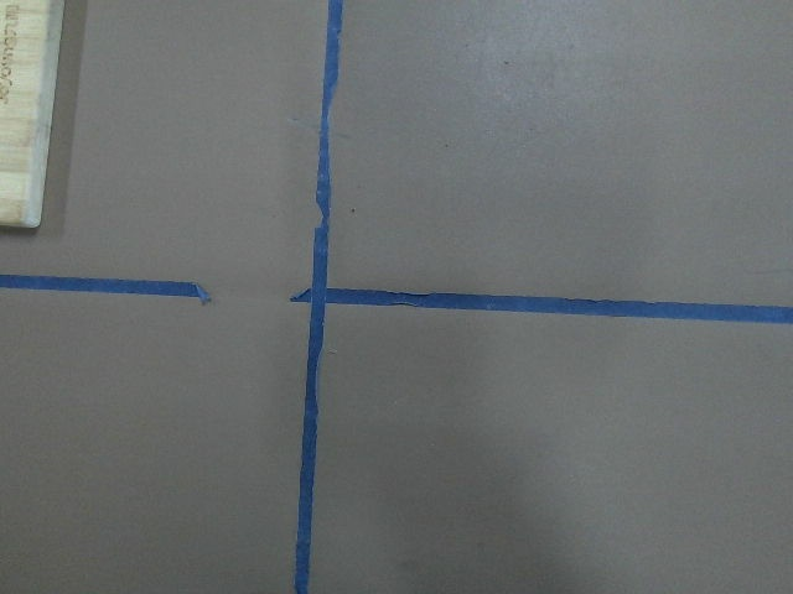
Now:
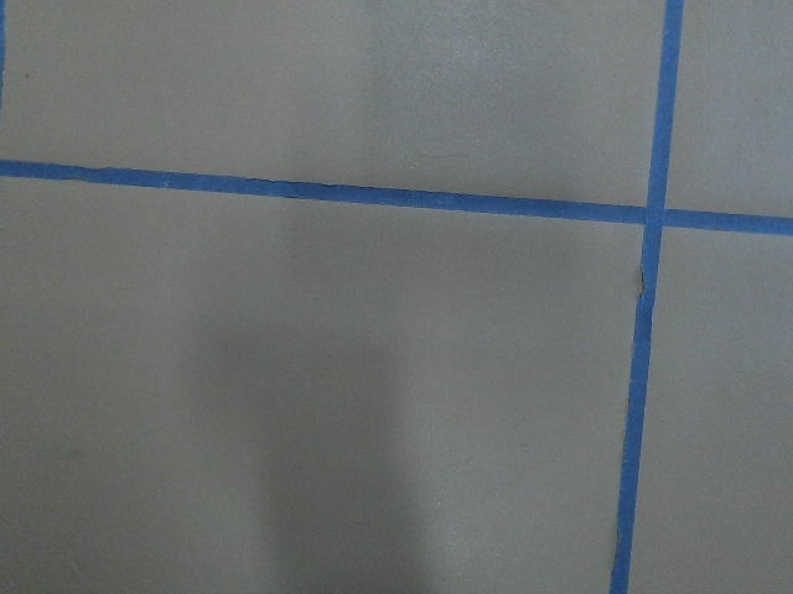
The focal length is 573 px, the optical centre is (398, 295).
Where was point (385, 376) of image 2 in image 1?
[720, 488]
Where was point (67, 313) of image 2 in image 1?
[399, 430]
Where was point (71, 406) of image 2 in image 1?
[405, 518]
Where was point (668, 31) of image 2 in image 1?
out of view
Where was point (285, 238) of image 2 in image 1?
[610, 354]
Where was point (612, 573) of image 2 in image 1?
out of view
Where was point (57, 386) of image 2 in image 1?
[391, 500]
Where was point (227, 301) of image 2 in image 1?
[555, 416]
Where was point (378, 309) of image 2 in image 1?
[709, 422]
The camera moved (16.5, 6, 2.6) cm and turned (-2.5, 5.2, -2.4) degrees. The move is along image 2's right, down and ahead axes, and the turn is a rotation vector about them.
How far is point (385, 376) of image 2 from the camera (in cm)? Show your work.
In image 1: (720, 488)
Lens distortion: small
Corrected for the turn = (720, 488) rotated by (2.5, -5.2, 2.4) degrees = (644, 464)
Disparity in x = 644 − 385 = 259 px
Pixels from centre = 644 − 398 = 246 px
Depth = (focal length × move right − pixels from centre × move ahead) ÷ disparity = (573 × 16.5 − 246 × 2.6) ÷ 259 = (9454.5 − 639.6) ÷ 259 = 8814.9 ÷ 259 = 34.0 cm
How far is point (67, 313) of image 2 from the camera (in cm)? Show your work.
In image 1: (399, 430)
Lens distortion: small
Corrected for the turn = (399, 430) rotated by (2.5, -5.2, 2.4) degrees = (342, 403)
Disparity in x = 342 − 67 = 275 px
Pixels from centre = 342 − 398 = -56 px
Depth = (focal length × move right − pixels from centre × move ahead) ÷ disparity = (573 × 16.5 − (-56) × 2.6) ÷ 275 = (9454.5 − (-145.6)) ÷ 275 = 9600.1 ÷ 275 = 34.9 cm
